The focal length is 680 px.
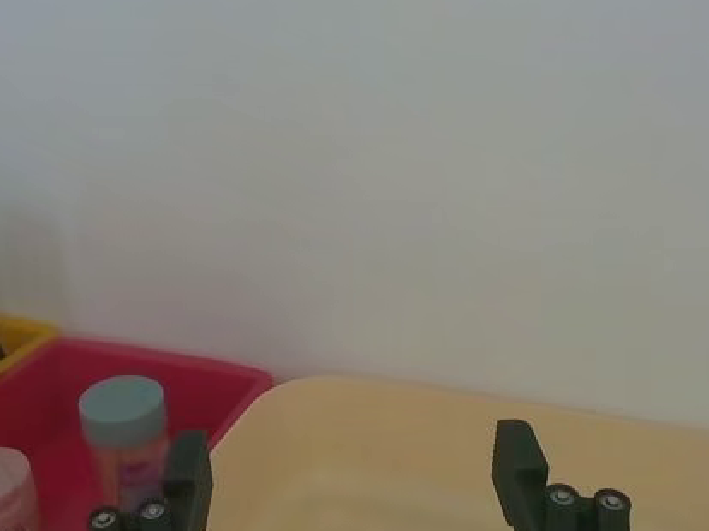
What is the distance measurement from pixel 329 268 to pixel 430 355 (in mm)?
84

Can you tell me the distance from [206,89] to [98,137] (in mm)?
90

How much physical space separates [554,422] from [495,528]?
0.073 m

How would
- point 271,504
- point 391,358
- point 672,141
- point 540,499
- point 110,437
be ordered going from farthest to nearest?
point 391,358 → point 271,504 → point 110,437 → point 672,141 → point 540,499

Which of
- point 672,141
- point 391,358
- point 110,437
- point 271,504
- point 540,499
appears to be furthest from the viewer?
point 391,358

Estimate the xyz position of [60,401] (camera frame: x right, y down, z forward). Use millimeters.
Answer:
(-214, 99, 473)

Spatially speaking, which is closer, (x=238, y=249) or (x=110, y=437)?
(x=110, y=437)

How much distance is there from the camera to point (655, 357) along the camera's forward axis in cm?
37.6

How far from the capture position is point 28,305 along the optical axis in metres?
0.502

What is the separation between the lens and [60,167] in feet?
1.501

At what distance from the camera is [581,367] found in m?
0.393

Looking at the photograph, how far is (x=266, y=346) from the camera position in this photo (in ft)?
1.498

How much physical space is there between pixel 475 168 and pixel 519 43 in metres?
0.066

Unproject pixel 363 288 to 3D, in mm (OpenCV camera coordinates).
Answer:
(6, 15, 424)

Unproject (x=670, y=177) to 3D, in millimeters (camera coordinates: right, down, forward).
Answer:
(154, -43, 339)

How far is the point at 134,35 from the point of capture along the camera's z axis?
410 mm

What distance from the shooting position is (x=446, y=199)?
1.262ft

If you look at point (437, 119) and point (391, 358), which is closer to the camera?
point (437, 119)

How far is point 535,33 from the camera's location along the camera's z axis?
0.336 m

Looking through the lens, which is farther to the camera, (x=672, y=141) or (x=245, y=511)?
(x=245, y=511)

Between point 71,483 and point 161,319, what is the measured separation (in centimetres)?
12.6

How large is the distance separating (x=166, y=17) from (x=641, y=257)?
0.298 metres

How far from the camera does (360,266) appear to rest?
1.377 ft
